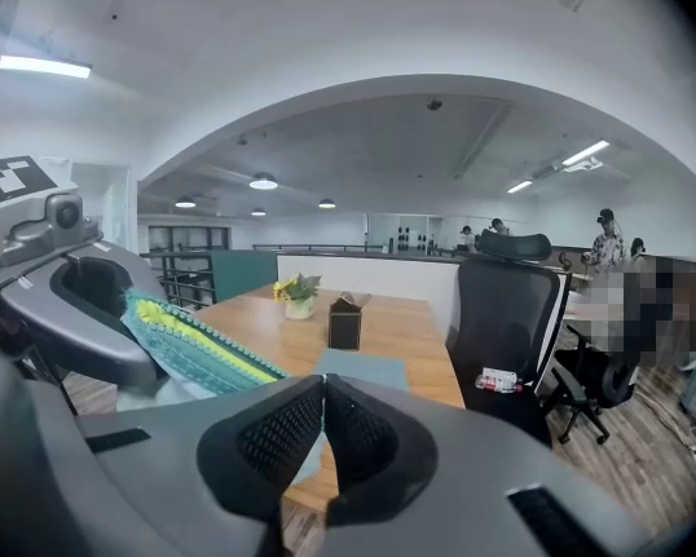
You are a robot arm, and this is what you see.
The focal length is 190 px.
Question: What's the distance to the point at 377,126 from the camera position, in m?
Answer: Around 2.963 m.

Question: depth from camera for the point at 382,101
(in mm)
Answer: Around 2311 mm.

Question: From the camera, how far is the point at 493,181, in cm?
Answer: Around 458.3 cm.

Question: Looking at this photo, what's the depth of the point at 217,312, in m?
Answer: Around 0.732 m.

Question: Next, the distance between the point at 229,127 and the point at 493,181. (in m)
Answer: Around 6.246 m.

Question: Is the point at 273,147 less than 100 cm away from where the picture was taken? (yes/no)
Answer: No.

